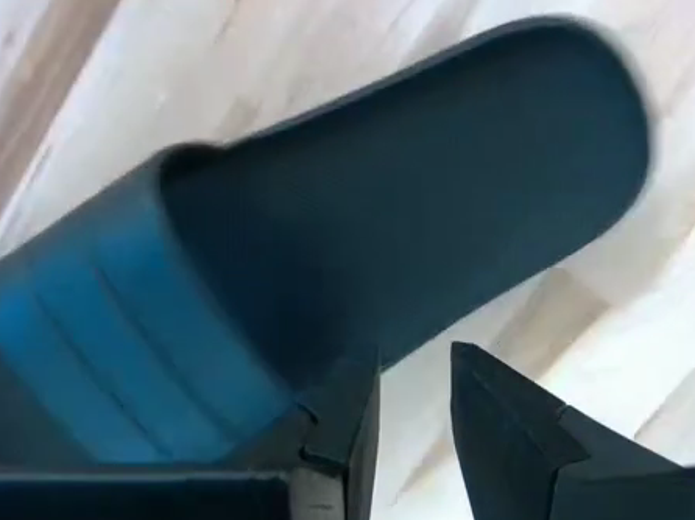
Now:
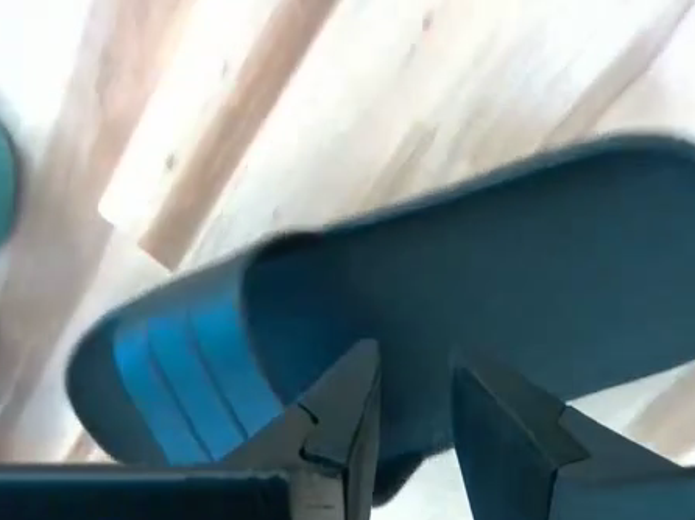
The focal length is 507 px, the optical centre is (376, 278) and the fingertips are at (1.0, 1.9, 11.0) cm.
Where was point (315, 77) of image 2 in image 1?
[122, 46]
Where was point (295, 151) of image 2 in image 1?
[106, 129]
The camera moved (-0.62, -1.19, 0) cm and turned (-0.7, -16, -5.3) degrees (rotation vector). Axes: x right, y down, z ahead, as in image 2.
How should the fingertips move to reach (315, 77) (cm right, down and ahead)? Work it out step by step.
Same point in image 1: (122, 46)
Lens distortion: small
Corrected for the turn = (122, 46) rotated by (0.7, 16, 5.3) degrees = (300, 44)
Disparity in y = 44 - 77 = -33 px
Pixels from centre = 44 - 278 = -234 px
Depth = (focal length * move down - pixels from centre * move ahead) / disparity = (507 * (-1.19) - (-234) * 0) / (-33) = (-603.33 - 0) / (-33) = -603.33 / (-33) = 18.3 cm
Right of the camera = (x - centre x) * depth / focal length = (315 - 376) * 18.3 / 507 = -2.2 cm
Down from the camera = (y - centre y) * depth / focal length = (77 - 278) * 18.3 / 507 = -7.3 cm
From the fingertips = (right, down, depth) - fingertips = (-2.2, -7.3, 18.3) - (1.0, 1.9, 11.0) = (-3.2, -9.2, 7.3) cm
Would closing now pinch that exact spot? no
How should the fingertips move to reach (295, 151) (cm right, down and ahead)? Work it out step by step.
Same point in image 1: (106, 129)
Lens distortion: small
Corrected for the turn = (106, 129) rotated by (0.7, 16, 5.3) degrees = (280, 121)
Disparity in y = 121 - 151 = -30 px
Pixels from centre = 121 - 278 = -157 px
Depth = (focal length * move down - pixels from centre * move ahead) / disparity = (507 * (-1.19) - (-157) * 0) / (-30) = (-603.33 - 0) / (-30) = -603.33 / (-30) = 20.1 cm
Right of the camera = (x - centre x) * depth / focal length = (295 - 376) * 20.1 / 507 = -3.2 cm
Down from the camera = (y - centre y) * depth / focal length = (151 - 278) * 20.1 / 507 = -5.0 cm
From the fingertips = (right, down, depth) - fingertips = (-3.2, -5.0, 20.1) - (1.0, 1.9, 11.0) = (-4.2, -6.9, 9.1) cm
Would closing now pinch that exact spot? no
